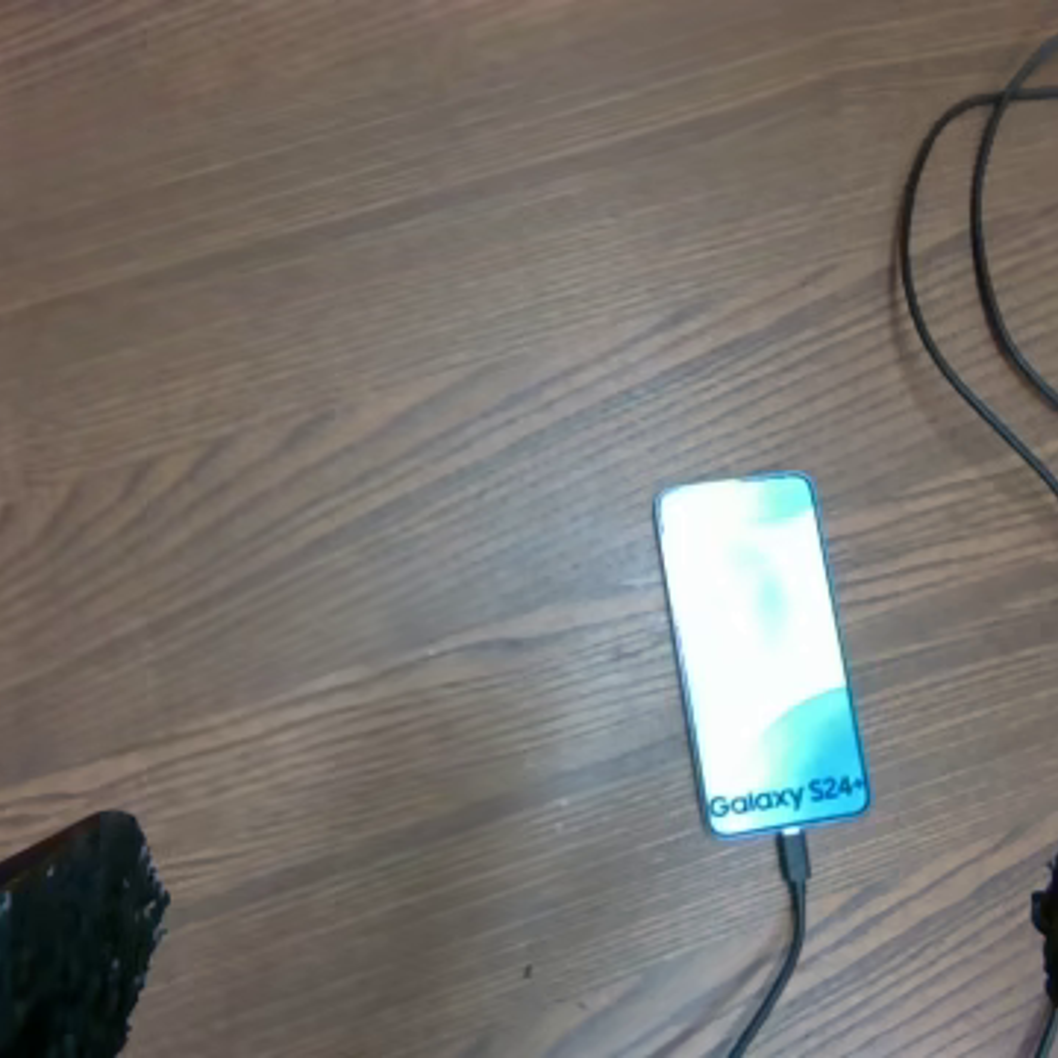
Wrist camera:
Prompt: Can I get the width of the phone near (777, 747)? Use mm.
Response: Somewhere near 75 millimetres.

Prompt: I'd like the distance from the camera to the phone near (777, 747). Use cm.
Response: That's 42.7 centimetres.

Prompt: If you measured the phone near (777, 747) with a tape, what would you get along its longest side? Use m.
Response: around 0.159 metres

